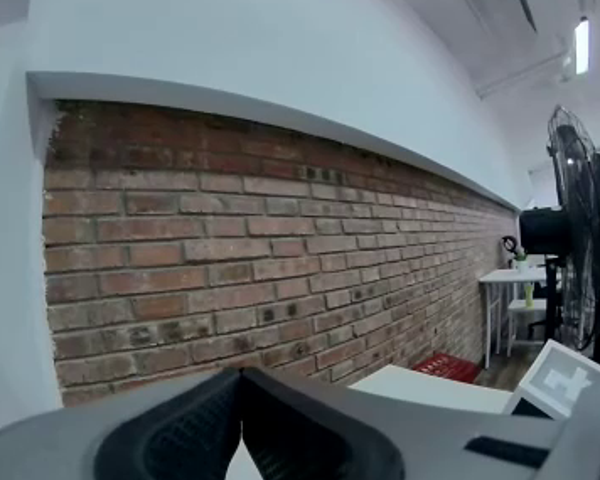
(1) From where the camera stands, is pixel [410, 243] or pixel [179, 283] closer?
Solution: Pixel [179, 283].
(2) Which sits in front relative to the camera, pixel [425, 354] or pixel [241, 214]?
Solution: Pixel [241, 214].
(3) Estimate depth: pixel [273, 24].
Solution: Roughly 625 mm.
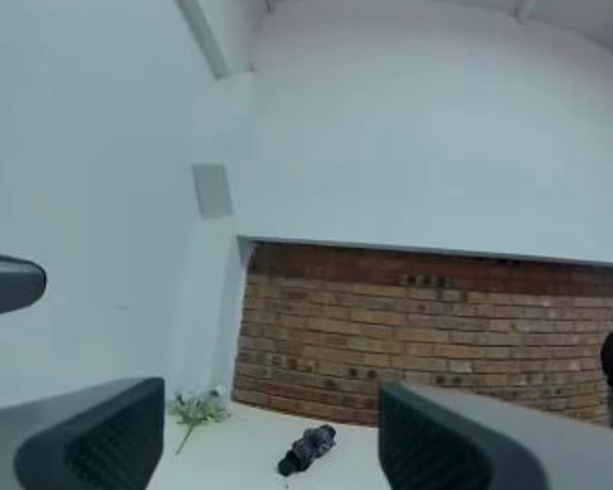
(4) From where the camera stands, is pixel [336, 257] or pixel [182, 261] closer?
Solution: Pixel [182, 261].
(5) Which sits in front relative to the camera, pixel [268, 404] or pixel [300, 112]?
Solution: Pixel [268, 404].
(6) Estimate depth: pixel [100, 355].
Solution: Roughly 576 mm.
